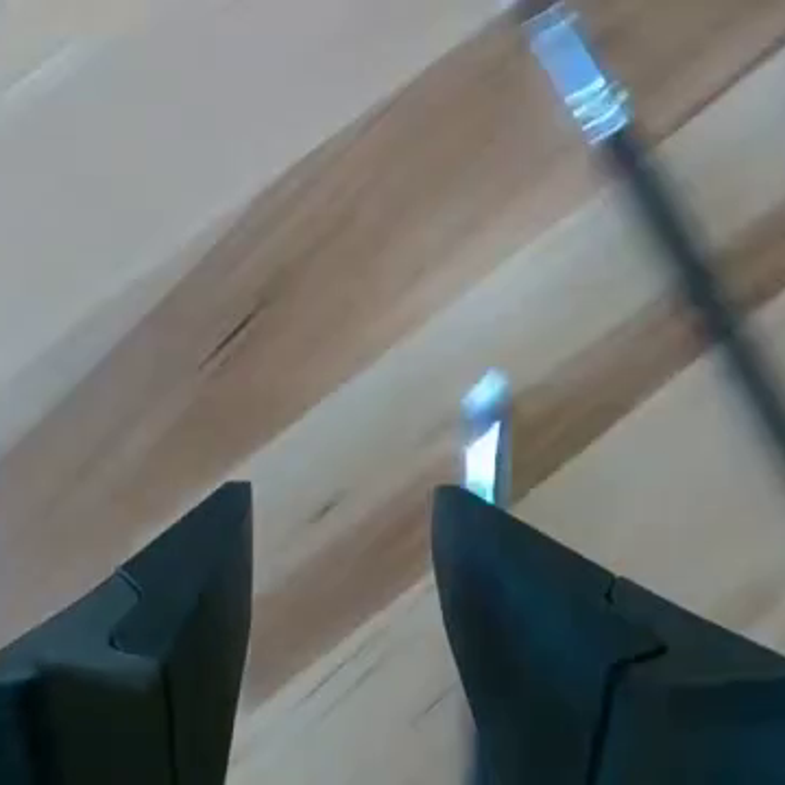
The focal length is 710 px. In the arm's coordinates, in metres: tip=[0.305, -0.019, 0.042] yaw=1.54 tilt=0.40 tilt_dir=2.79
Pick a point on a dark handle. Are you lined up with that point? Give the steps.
Dark handle: at (701, 284)
Where the gripper would land: (317, 496)
Gap right in the picture ≈ 0.083 m
Gap up in the picture ≈ 0.045 m
Picture right, in the arm's axes = (cos(yaw), sin(yaw)) = (cos(1.54), sin(1.54)) = (0.031, 1.000)
Picture up, in the arm's axes = (-sin(yaw), cos(yaw)) = (-1.000, 0.031)
Move = gap right × picture right + gap up × picture up = 0.083 × (0.031, 1.000) + 0.045 × (-1.000, 0.031) = (-0.042, 0.084) m
Goal = tip + move = (0.305, -0.019) + (-0.042, 0.084) = (0.263, 0.065) m
Distance to move = √((-0.042)² + 0.084²) = 0.094 m
Lined up (within 0.02 m)? 0.094 ≥ 0.02, so no
